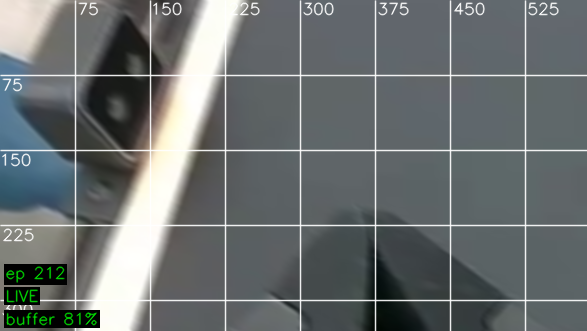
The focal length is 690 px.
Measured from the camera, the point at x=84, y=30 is 230 mm away.
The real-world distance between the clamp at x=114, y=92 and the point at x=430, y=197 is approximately 114 mm.
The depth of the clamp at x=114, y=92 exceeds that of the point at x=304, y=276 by 155 mm.
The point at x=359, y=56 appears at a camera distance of 268 mm.
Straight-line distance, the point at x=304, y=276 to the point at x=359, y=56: 197 mm.
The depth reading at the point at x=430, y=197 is 237 mm.
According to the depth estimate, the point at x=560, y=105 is 244 mm from the camera.
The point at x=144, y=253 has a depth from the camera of 247 mm.
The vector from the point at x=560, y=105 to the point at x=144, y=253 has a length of 156 mm.
